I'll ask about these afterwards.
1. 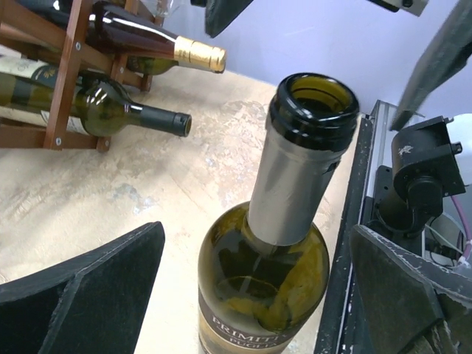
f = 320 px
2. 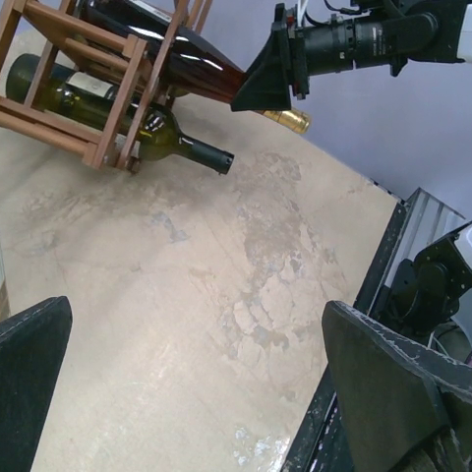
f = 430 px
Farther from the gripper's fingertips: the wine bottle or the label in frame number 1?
the wine bottle
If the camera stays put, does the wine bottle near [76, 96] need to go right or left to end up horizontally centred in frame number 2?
right
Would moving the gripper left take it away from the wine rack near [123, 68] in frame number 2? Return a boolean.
false
